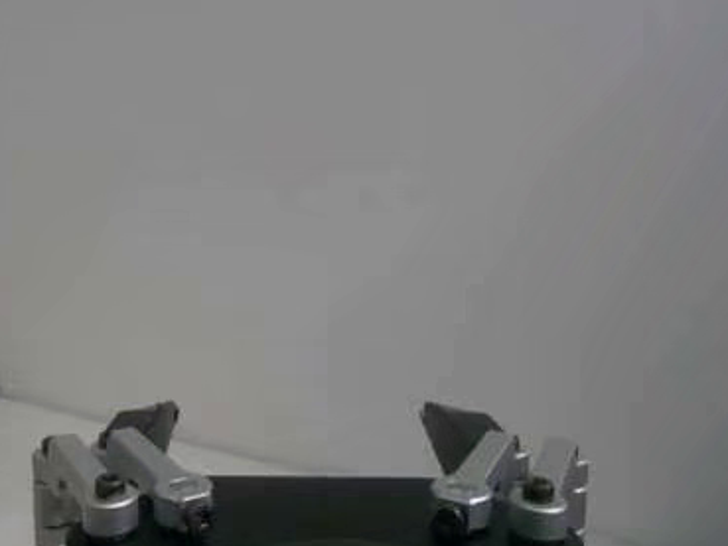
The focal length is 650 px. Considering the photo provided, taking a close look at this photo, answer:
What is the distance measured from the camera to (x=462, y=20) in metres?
0.515

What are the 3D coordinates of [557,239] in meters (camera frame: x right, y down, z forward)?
(0.149, -0.027, 0.534)

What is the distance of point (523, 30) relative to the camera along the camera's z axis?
51.3cm

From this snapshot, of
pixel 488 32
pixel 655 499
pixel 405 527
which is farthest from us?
pixel 655 499

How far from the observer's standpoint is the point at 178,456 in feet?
1.843

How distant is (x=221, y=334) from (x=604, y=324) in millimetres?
318

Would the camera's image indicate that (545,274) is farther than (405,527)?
Yes

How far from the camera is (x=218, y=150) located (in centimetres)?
55.1

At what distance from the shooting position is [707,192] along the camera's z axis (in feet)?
1.704

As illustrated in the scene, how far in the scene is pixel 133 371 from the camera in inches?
23.19

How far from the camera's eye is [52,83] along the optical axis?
1.832ft

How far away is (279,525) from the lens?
0.145 meters

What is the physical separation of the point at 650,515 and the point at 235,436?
13.91 inches

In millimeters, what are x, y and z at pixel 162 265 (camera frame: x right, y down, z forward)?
(-184, -7, 570)

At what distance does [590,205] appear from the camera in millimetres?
528

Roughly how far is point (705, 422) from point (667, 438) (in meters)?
0.030

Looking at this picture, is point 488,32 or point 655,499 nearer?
point 488,32

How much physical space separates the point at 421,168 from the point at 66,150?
0.323m

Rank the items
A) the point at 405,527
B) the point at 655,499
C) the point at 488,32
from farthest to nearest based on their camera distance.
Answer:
the point at 655,499
the point at 488,32
the point at 405,527

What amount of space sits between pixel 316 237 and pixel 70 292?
245 millimetres

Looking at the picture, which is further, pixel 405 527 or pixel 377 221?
pixel 377 221

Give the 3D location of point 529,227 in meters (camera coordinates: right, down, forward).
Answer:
(0.129, -0.036, 0.535)

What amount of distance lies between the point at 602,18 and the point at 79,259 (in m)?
0.482
